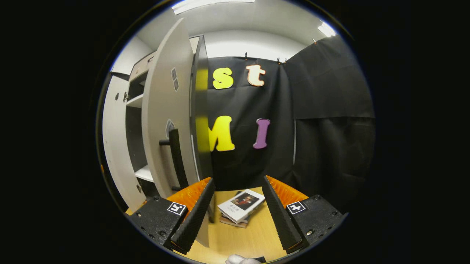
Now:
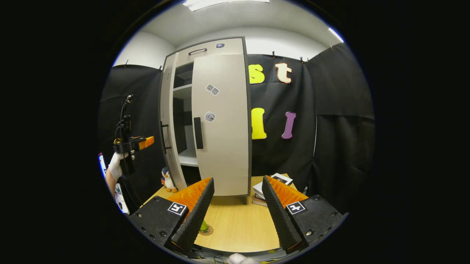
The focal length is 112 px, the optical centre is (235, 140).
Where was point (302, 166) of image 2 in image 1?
[280, 177]
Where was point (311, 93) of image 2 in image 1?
[288, 95]
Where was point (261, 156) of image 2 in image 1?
[228, 170]
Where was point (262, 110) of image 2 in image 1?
[229, 118]
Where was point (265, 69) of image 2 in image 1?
[235, 72]
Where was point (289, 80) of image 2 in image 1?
[262, 82]
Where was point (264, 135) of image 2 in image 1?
[232, 146]
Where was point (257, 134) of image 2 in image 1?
[224, 146]
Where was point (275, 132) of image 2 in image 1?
[244, 142]
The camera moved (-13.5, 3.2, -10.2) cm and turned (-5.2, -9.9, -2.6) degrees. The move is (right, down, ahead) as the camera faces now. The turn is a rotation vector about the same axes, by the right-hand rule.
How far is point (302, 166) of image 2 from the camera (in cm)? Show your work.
In image 1: (280, 177)
Lens distortion: too large to triangulate
Depth ≈ 100.9 cm
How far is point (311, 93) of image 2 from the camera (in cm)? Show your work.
In image 1: (288, 95)
Lens distortion: too large to triangulate
Depth ≈ 82.1 cm
